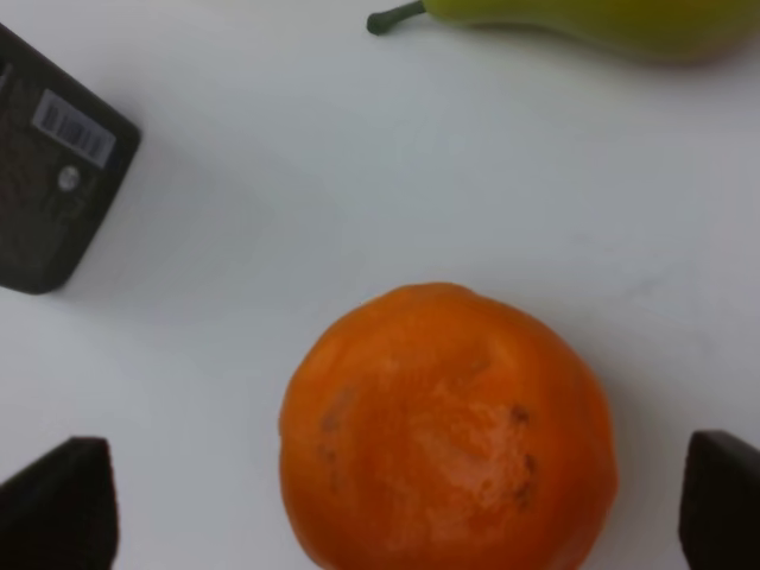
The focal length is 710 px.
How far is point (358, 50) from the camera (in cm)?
22.1
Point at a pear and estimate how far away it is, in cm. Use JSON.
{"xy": [606, 21], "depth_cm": 16.2}
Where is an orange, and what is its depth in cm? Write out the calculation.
Position in the image: (450, 429)
Edge pixels: (279, 426), (610, 426)
Span in the image = 610 - 279 = 331 px
Actual span ≈ 6.9 cm
Distance = focal length × actual span / span in the image = 710 × 6.9 / 331 = 14.8 cm
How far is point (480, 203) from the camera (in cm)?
20.1
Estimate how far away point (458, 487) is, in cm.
13.4
